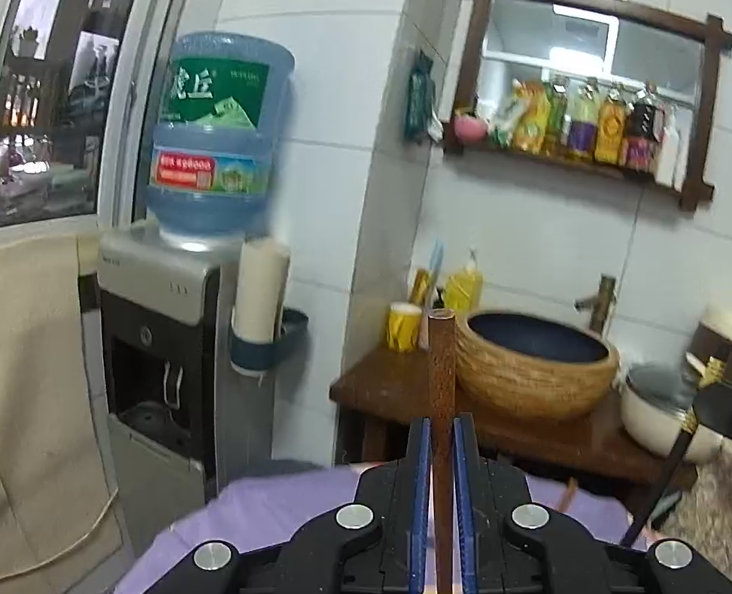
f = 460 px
In three-dimensional space, how far apart are the surface at (724, 21) and the surface at (181, 65)?
Looks like 1.373 m.
Distance between the surface at (466, 159) and the surface at (680, 56) please
About 0.689 m.
Straight-line distance, the surface at (221, 475) to the surface at (560, 315)?
Roughly 0.953 m.
Identify the one closer to the camera: the surface at (421, 448) or the surface at (680, 56).
The surface at (421, 448) is in front.
Which is closest to the camera between the surface at (181, 65) and the surface at (560, 315)?
I'd say the surface at (181, 65).
What distance separates the surface at (724, 21) from the camera?
That's 0.828 m.
Would you say the surface at (221, 475) sits under 0.7 m away from the camera?
nope
Range to the surface at (466, 159)?
1.204 m.
